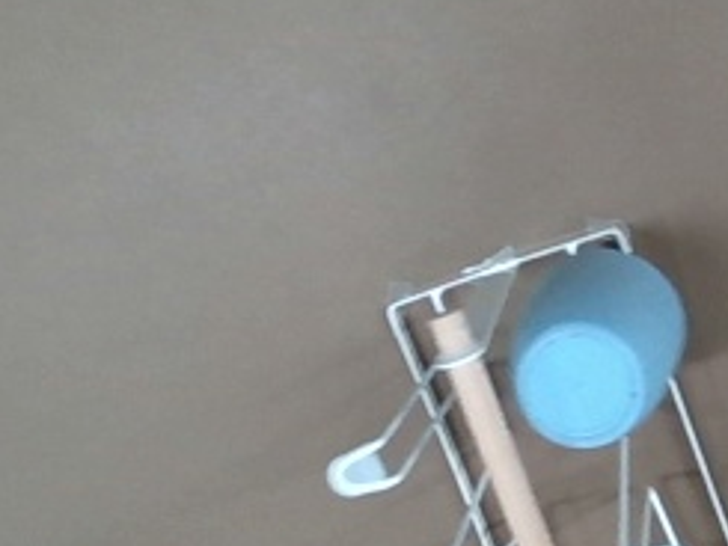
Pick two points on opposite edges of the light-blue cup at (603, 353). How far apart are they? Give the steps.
True span ~ 6.6 cm
Opposite edges: (522, 313), (666, 384)
Apparent span = sqrt((666 - 522)**2 + (384 - 313)**2) = 161 px
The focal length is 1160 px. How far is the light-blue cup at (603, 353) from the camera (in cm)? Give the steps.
Distance from the camera = focal length * true span / apparent span = 1160 * 6.6 / 161 = 47.6 cm
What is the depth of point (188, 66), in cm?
62.3
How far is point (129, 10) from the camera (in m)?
0.621
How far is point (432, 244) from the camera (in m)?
0.623
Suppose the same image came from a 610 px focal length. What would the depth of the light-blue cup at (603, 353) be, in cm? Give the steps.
Distance from the camera = focal length * true span / apparent span = 610 * 6.6 / 161 = 25.0 cm
